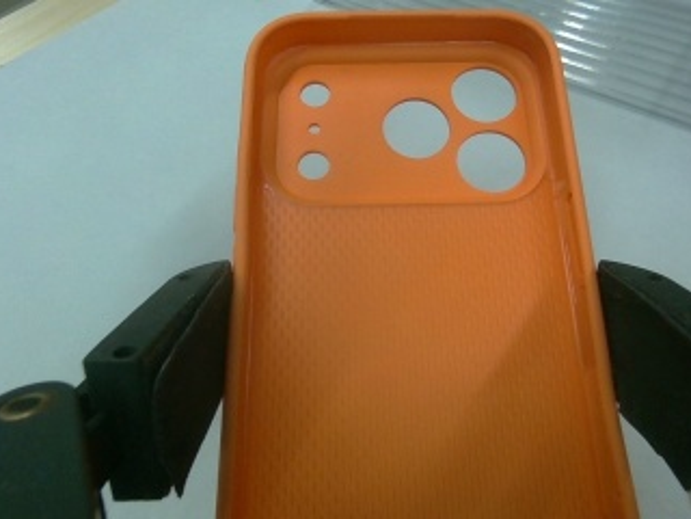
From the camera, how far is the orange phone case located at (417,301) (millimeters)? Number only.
91
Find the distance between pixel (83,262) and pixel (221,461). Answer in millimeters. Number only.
146
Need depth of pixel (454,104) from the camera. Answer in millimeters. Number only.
104
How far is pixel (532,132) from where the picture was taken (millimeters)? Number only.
101
